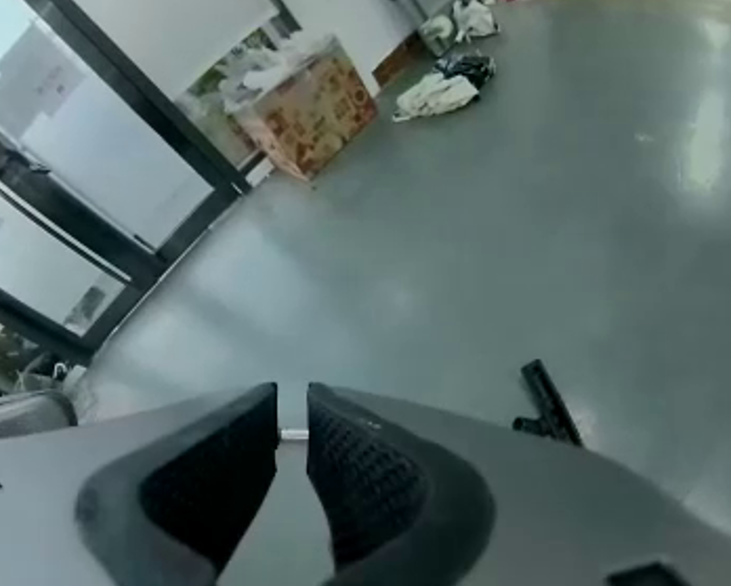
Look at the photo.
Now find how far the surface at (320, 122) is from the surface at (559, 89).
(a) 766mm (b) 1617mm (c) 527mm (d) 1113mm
d

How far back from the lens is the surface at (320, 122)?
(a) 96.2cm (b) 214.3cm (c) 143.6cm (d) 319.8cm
c

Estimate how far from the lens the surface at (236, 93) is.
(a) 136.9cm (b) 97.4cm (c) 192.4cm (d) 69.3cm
a

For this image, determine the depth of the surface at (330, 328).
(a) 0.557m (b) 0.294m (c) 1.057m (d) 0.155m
c

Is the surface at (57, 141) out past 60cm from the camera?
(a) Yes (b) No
a

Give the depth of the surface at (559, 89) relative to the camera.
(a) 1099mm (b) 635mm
a

